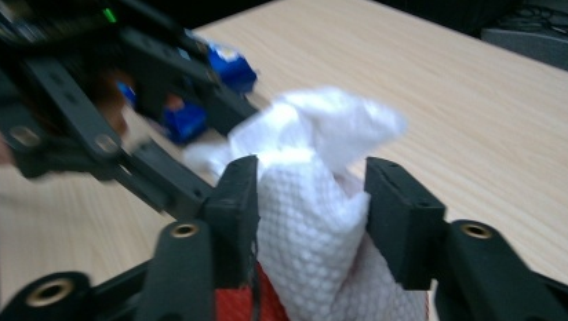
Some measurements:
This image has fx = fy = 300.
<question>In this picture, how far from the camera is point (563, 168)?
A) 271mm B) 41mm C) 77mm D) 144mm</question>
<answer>A</answer>
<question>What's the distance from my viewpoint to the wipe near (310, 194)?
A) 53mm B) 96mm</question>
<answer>B</answer>
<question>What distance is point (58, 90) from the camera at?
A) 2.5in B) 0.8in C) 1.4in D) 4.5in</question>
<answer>D</answer>
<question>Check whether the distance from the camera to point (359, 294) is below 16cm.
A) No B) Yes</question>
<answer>B</answer>
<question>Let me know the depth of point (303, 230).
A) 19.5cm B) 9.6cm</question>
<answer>B</answer>
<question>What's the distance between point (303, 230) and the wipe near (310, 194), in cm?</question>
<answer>1.2cm.</answer>
